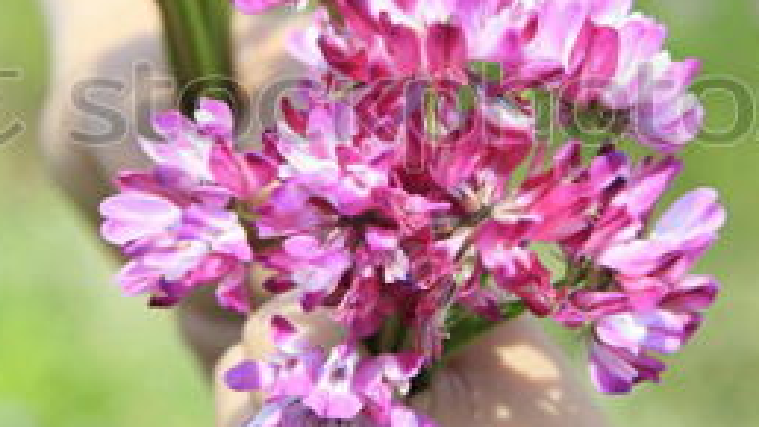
| measured depth of the pink flower cluster at pixel (428, 178) | 19.8 inches |
